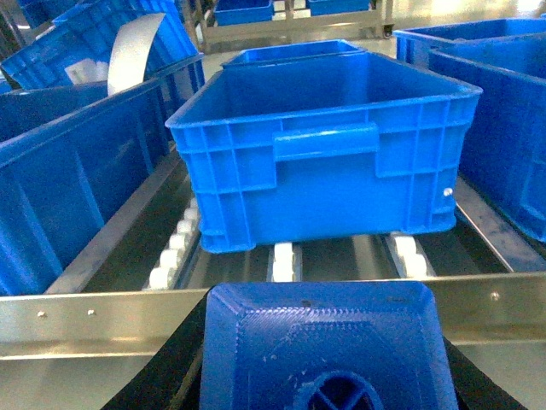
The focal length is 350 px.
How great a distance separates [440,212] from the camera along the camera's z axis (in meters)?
0.392

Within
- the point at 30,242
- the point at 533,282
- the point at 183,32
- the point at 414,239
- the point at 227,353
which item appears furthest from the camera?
the point at 183,32

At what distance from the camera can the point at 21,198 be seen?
0.351 metres

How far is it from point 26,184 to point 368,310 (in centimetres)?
40.9

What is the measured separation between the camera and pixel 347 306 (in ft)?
0.211

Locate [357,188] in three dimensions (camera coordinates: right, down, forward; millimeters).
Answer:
(84, -28, 377)

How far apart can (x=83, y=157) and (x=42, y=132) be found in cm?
7.7

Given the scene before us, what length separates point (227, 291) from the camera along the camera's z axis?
69 mm

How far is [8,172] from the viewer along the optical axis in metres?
0.334

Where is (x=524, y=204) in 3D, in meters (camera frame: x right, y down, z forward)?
(0.279, -0.011, 0.390)

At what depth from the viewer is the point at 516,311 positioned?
33.8cm

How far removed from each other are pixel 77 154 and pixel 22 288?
0.171 metres

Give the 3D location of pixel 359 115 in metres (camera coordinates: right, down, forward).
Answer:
(0.076, -0.095, 0.331)

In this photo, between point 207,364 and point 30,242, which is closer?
point 207,364

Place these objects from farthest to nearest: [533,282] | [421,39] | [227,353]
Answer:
[421,39] → [533,282] → [227,353]

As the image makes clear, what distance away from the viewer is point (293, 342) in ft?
0.199

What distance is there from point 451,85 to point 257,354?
40.4cm

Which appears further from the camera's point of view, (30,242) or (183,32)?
(183,32)

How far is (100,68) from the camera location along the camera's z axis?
2.463 feet

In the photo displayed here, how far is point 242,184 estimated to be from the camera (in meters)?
0.371

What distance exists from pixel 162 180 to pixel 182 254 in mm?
206

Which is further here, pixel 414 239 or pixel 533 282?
pixel 414 239

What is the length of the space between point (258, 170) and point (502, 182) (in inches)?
12.03
